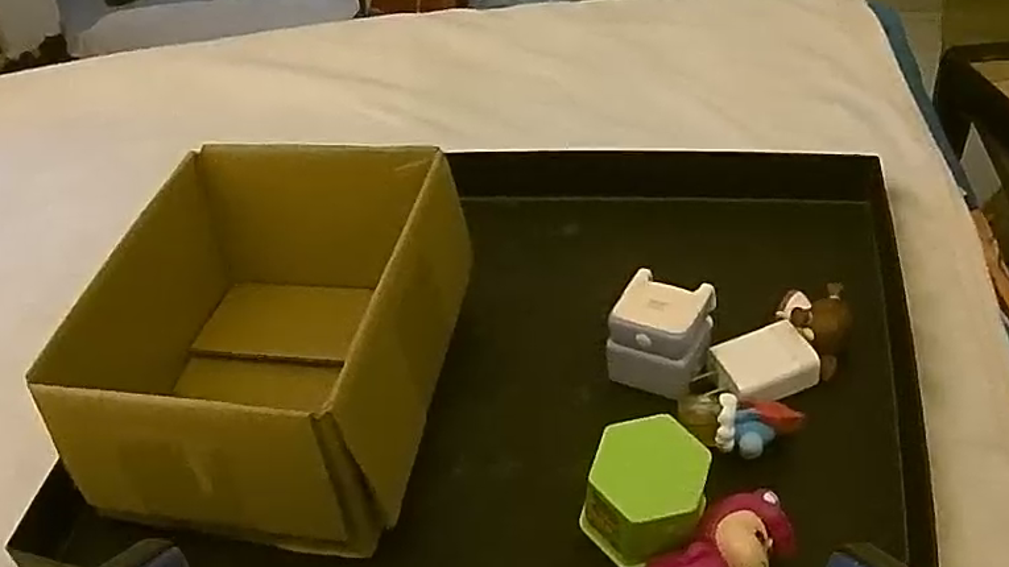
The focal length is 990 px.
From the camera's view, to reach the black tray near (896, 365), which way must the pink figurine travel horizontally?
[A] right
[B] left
[A]
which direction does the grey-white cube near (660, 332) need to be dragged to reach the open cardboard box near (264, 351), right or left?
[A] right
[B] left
[B]
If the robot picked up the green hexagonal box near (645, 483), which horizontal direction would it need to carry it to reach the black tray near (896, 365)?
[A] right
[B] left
[A]
